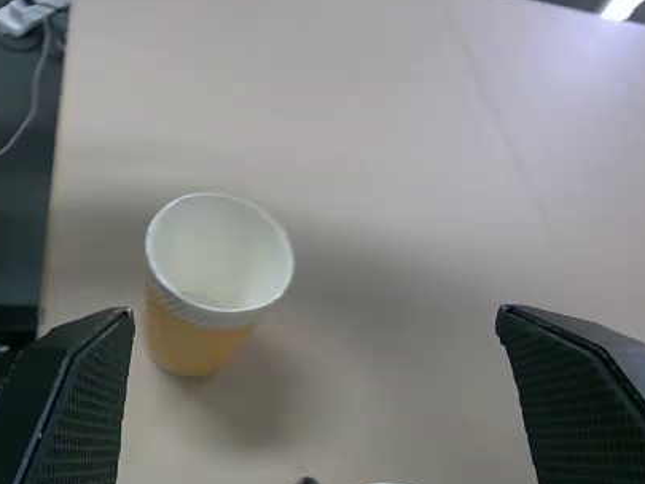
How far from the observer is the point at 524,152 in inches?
23.65

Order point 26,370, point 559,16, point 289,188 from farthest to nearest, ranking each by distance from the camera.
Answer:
point 559,16, point 289,188, point 26,370

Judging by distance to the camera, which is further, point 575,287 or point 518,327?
point 575,287

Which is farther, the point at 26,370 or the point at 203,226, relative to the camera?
the point at 203,226

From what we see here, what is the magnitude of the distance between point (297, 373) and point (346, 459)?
0.056 m

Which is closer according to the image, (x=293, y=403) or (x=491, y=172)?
(x=293, y=403)

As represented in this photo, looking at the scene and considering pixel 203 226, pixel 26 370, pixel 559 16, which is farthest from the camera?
pixel 559 16

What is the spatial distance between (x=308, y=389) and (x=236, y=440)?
56mm

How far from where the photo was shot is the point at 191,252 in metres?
0.338

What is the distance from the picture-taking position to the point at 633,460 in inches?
2.85

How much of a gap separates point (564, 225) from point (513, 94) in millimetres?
169

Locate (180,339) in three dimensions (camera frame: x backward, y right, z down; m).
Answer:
(-0.308, -0.071, 0.049)

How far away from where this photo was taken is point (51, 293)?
1.118ft

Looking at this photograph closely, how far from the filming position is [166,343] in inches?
12.53

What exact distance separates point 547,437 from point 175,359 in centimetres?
26.1

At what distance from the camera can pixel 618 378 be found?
78 millimetres

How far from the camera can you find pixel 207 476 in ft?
1.041

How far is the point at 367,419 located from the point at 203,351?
0.376 ft

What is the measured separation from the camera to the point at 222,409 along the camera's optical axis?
34.3 cm

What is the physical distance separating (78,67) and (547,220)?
397mm

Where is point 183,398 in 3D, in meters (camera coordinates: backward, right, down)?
(-0.338, -0.076, 0.086)

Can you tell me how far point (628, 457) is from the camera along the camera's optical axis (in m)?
0.073

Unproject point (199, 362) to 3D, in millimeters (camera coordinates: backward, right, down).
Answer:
(-329, -65, 64)
